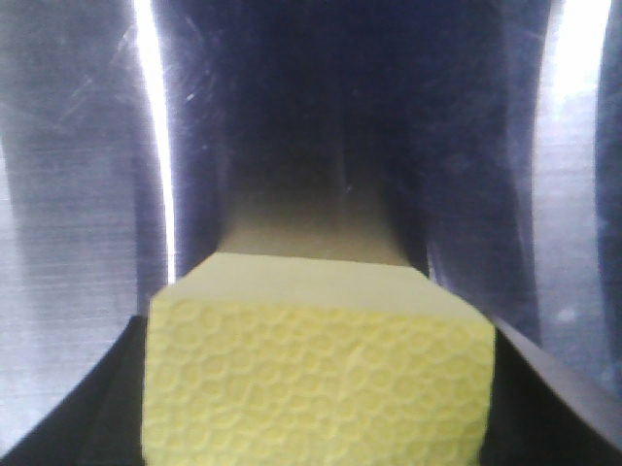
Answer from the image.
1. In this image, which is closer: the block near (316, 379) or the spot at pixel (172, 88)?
the block near (316, 379)
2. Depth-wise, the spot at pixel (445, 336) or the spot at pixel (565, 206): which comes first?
the spot at pixel (445, 336)
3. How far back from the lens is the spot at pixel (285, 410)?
7.7 centimeters
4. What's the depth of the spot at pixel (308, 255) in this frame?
14.2 centimeters
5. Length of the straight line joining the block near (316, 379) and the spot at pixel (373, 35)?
9.6 centimeters
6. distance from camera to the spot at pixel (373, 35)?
13.3 centimeters
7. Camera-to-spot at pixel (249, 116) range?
13.6 centimeters
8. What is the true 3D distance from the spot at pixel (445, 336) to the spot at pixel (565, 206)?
8.1 centimeters
